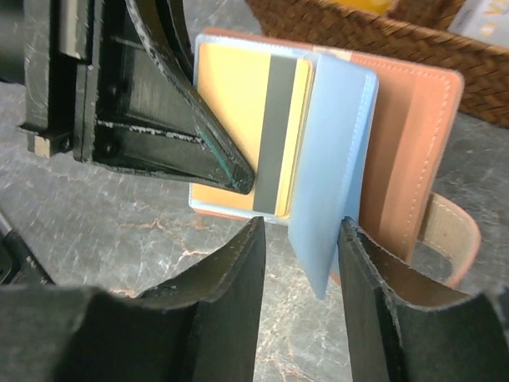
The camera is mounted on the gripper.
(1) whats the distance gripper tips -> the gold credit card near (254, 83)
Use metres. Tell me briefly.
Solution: roughly 0.074 meters
